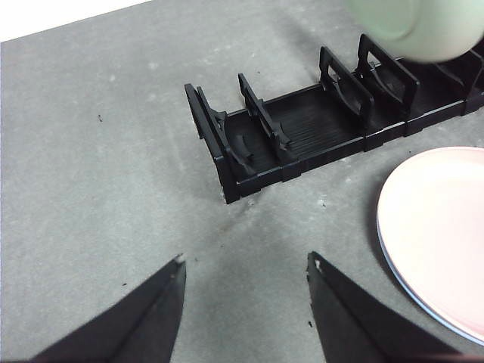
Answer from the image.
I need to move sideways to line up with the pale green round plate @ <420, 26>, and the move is 11.9 centimetres right.
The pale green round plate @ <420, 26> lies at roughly 24.1 centimetres from the camera.
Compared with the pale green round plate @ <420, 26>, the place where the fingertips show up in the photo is lower.
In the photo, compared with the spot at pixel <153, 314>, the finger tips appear higher.
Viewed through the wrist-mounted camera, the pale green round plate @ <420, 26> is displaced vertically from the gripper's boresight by 8.8 centimetres up.
